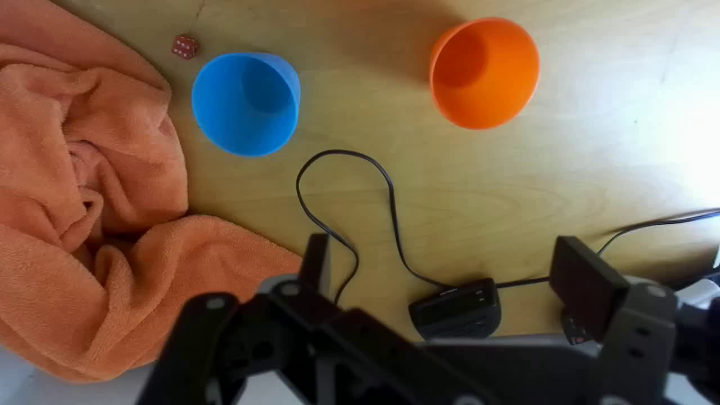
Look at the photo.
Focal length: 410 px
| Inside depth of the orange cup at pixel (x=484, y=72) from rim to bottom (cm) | 8.1 cm |
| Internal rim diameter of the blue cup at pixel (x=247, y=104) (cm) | 7.1 cm |
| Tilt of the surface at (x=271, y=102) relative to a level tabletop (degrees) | 2° |
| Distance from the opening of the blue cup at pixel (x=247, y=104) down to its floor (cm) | 8.2 cm |
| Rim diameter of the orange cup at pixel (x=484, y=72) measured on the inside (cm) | 6.8 cm |
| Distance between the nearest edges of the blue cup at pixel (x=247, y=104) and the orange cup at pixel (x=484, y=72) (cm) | 10.8 cm |
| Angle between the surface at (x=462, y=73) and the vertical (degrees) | 85° |
